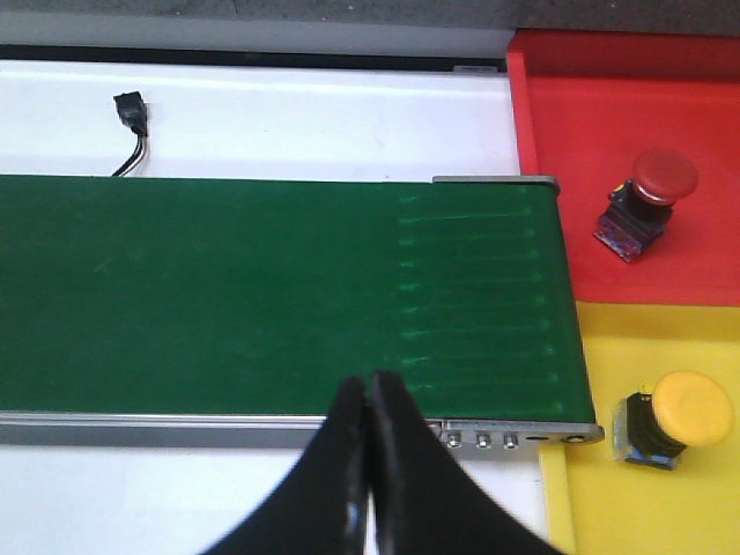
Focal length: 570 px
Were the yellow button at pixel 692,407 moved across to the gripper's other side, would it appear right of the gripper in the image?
No

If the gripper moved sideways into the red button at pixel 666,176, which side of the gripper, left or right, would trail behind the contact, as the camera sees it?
Left

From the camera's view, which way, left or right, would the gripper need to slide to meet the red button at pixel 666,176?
Right

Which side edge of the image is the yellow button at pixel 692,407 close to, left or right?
Right

